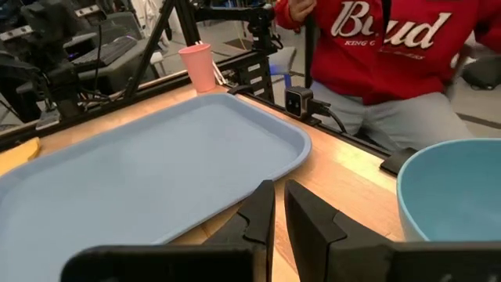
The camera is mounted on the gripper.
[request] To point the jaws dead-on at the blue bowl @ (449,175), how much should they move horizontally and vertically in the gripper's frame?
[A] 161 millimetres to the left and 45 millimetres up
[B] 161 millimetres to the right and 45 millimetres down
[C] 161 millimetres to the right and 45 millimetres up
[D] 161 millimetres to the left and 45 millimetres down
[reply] [B]
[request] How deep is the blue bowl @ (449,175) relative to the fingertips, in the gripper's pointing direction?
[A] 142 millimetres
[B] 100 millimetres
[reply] [B]
